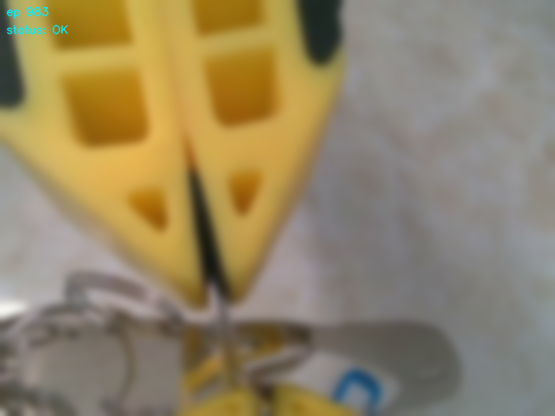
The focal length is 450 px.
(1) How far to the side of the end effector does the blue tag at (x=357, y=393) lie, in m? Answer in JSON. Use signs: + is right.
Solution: {"right_m": 0.053}
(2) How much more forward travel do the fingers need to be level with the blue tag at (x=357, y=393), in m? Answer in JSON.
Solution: {"value_m": 0.126}
